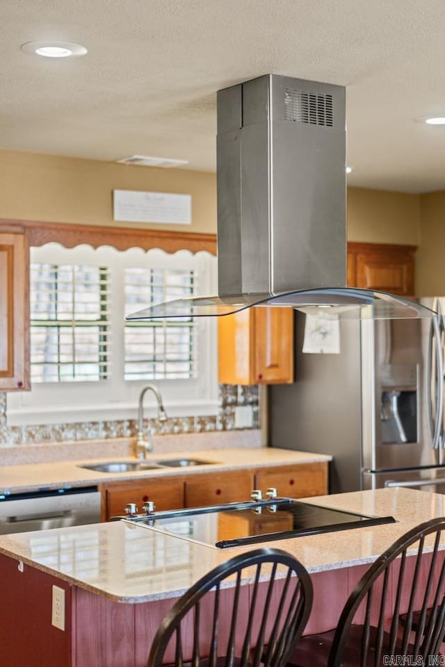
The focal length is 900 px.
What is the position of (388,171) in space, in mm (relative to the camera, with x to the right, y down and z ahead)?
(990, -969, 5391)

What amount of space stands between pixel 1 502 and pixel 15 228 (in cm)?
147

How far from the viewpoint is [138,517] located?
3318 mm

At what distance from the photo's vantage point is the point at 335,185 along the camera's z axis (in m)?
3.47

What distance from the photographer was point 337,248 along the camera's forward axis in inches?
136

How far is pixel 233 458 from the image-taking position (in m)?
5.17

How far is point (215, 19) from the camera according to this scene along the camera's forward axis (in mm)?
2787

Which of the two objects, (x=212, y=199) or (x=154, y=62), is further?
(x=212, y=199)

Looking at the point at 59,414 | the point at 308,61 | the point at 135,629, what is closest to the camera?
the point at 135,629

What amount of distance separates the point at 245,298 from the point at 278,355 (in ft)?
7.71

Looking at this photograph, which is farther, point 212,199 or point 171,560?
point 212,199

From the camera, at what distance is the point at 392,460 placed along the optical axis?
5098 mm

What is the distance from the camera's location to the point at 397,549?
8.13 feet

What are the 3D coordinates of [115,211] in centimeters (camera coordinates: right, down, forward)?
(-60, -69, 507)

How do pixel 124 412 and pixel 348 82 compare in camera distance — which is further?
pixel 124 412

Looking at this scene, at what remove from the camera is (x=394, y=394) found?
5168mm

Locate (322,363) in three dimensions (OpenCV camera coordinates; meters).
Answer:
(0.60, 0.18, 5.42)

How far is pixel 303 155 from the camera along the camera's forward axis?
3395 mm

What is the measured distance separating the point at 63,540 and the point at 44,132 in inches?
85.5

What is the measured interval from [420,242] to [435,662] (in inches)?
158

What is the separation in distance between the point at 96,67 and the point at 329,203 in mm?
999

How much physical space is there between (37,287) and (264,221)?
2.07 m

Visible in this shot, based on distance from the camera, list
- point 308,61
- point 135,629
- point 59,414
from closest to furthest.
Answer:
point 135,629 < point 308,61 < point 59,414
